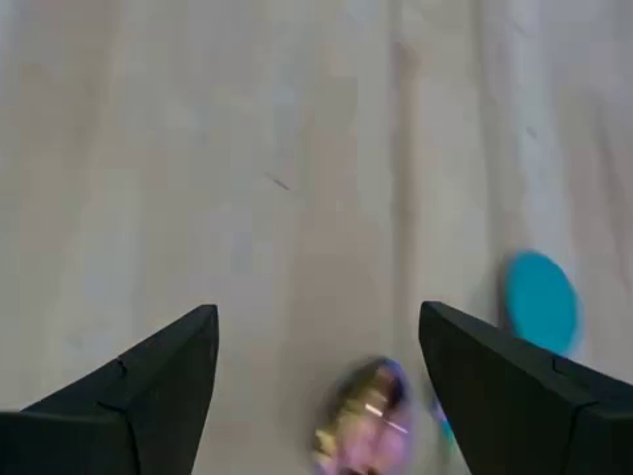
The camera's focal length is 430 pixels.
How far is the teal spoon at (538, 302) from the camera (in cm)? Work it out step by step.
Physical size ≈ 3.7 cm
Opposite edges: (501, 302), (578, 302)
Size in pixels = 578 − 501 = 77 px
Depth = focal length × physical size / size in pixels = 430 × 3.7 / 77 = 20.7 cm
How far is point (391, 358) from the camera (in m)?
0.18
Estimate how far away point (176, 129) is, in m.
0.20
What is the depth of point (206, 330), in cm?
9.3
